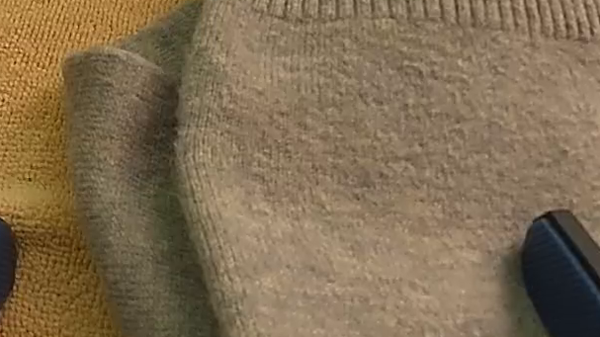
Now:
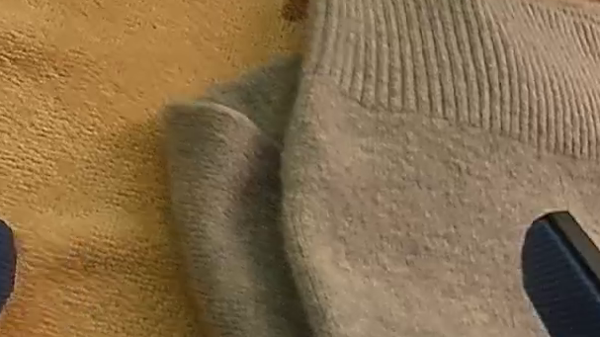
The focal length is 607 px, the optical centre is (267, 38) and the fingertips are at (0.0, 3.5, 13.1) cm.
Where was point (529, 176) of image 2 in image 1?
[523, 69]
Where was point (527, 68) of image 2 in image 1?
out of view
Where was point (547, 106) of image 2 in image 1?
out of view
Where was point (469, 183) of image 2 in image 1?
[436, 88]
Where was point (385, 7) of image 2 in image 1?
out of view
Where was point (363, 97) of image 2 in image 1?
[285, 11]
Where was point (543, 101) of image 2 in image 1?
out of view
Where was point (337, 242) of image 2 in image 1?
[250, 181]
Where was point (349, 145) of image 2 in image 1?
[265, 66]
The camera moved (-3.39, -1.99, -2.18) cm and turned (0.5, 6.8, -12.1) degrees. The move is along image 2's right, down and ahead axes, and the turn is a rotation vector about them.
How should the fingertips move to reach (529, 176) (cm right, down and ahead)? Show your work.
In image 1: (523, 69)
Lens distortion: too large to triangulate
Estimated depth ≈ 15.5 cm
Right of the camera ≈ 7.3 cm
Down from the camera ≈ 3.9 cm
From the fingertips = (right, down, depth) − fingertips = (7.3, 3.9, 15.5) − (0.0, 3.5, 13.1) = (7.3, 0.4, 2.4) cm
Between the fingers? no
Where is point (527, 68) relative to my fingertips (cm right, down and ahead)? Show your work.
In image 1: out of view, so can't triangulate
Estimated depth ≈ 17.1 cm
Right of the camera ≈ 7.8 cm
Down from the camera ≈ 0.9 cm
From the fingertips = (right, down, depth) − fingertips = (7.8, 0.9, 17.1) − (0.0, 3.5, 13.1) = (7.8, -2.6, 4.0) cm
Between the fingers? no
